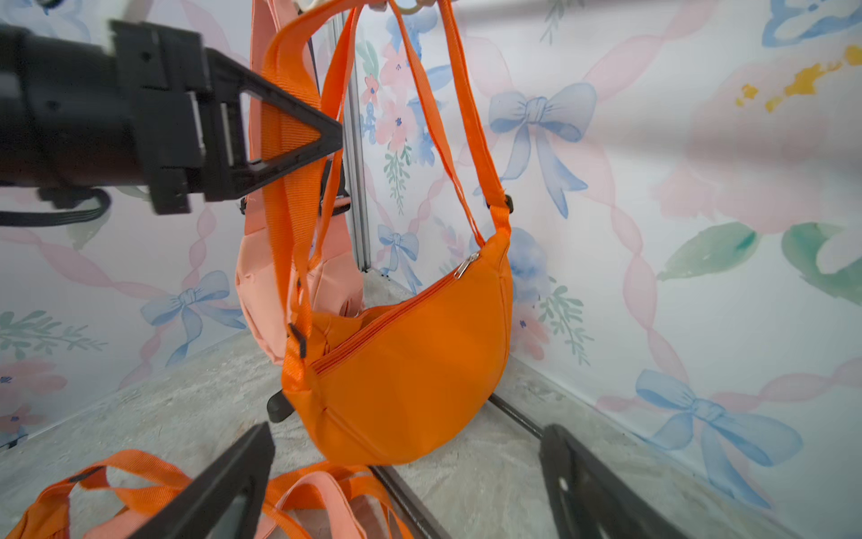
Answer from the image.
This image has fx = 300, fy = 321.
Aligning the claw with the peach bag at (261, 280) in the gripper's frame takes 236 mm to the left and 134 mm down.
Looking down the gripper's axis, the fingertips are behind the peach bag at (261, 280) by 346 mm.
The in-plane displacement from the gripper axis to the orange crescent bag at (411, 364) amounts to 3 mm to the left and 143 mm down.
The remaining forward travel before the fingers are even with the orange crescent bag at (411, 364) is 186 mm.
